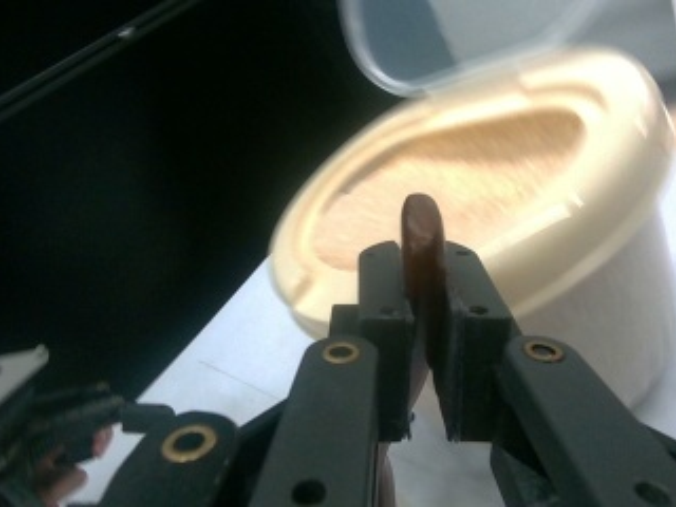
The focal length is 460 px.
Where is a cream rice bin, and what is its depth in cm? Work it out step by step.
Position in the image: (533, 146)
Endpoints: (324, 165), (664, 236)
Span in pixels = √((664 - 324)² + (236 - 165)²) = 347 px
Physical span ≈ 19.1 cm
Distance from the camera = focal length × physical span / span in pixels = 460 × 19.1 / 347 = 25.3 cm
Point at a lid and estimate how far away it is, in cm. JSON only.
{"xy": [421, 41], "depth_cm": 164.5}
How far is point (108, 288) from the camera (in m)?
1.053
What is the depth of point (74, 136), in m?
1.003
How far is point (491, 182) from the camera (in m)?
0.242
